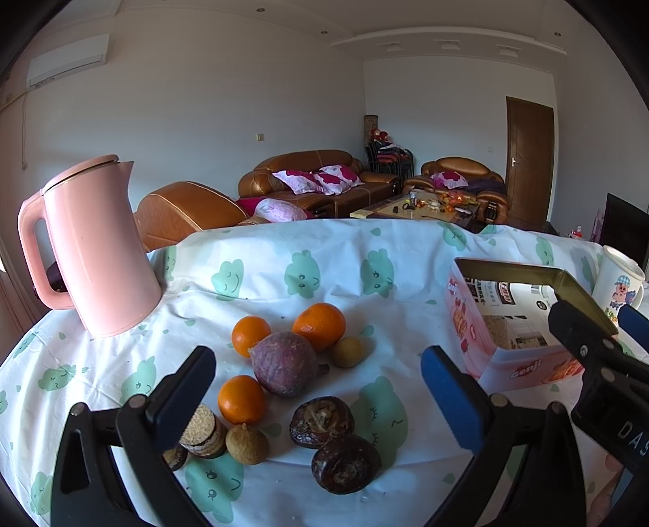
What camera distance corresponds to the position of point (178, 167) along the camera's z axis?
1.89 metres

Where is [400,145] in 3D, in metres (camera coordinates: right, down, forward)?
(1.502, -2.365, 3.811)

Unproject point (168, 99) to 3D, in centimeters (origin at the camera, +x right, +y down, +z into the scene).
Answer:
(-136.3, -162.5, 152.2)

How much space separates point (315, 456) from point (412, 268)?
0.772 ft

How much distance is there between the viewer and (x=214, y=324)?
24.9 centimetres

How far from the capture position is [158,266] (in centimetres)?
33.8

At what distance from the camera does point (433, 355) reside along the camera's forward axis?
8.9cm

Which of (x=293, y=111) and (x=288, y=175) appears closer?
(x=288, y=175)

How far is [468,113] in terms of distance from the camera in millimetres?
2839

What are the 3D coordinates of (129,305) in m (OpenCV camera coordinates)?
(-0.238, 0.036, 0.248)

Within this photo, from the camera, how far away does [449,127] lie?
315.7 cm

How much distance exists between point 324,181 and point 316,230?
243.0cm

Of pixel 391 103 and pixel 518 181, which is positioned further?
pixel 391 103

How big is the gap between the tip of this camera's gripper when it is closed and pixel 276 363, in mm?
42

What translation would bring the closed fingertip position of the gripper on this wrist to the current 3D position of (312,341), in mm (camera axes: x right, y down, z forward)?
(-3, 16, 63)

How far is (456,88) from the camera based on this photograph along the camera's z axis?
272.4 centimetres

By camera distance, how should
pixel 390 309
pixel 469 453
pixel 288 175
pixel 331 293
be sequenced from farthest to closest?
pixel 288 175, pixel 331 293, pixel 390 309, pixel 469 453

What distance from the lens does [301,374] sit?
156mm

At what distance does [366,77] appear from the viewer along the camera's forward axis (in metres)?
3.49

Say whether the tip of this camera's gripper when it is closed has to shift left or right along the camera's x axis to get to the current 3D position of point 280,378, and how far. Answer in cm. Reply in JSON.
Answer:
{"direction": "left", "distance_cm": 2.4}

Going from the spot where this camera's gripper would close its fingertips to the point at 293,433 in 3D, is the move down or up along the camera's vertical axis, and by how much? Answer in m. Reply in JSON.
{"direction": "down", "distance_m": 0.065}

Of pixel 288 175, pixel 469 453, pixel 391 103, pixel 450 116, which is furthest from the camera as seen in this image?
pixel 391 103

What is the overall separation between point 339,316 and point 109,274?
10.73 inches

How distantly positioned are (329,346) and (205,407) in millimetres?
111

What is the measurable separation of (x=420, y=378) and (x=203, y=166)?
2553 millimetres

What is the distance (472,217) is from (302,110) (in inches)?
100.79

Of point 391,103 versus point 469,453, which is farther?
point 391,103
